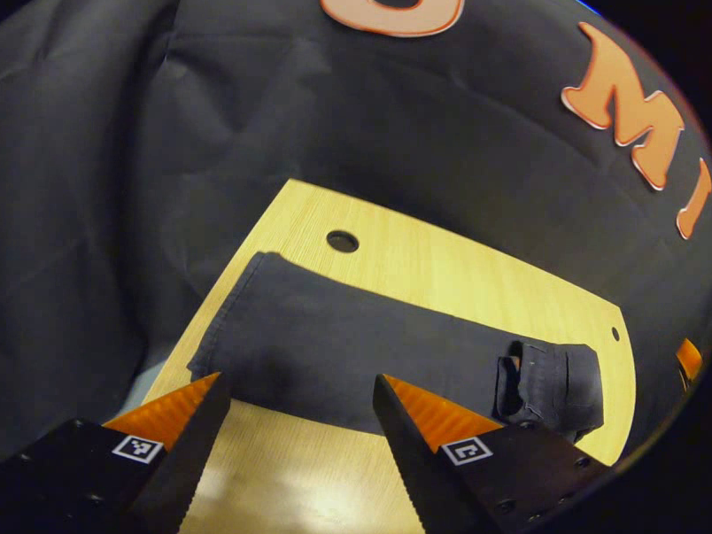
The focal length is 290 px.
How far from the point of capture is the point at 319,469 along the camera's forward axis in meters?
0.209

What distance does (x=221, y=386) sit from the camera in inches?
5.17

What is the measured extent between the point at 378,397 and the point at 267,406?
0.494ft

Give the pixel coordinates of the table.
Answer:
(445, 271)

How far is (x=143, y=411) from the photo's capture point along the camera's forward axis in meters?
0.080

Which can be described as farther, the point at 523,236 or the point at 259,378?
the point at 523,236

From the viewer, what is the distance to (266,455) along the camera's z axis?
0.204 meters

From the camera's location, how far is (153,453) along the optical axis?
0.052 metres

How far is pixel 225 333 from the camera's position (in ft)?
0.891

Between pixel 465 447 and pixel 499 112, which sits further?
pixel 499 112

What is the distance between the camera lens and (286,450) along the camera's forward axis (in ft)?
0.703

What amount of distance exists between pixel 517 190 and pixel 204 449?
25.18 inches

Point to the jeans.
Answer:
[348, 351]

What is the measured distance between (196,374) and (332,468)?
17.6 cm

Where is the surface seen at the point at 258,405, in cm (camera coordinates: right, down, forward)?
(-8.8, 15.4, 23.4)

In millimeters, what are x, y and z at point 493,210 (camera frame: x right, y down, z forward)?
(305, -134, 556)

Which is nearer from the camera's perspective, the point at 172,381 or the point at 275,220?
the point at 172,381

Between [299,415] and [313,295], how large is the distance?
166 mm

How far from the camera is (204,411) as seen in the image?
97 millimetres
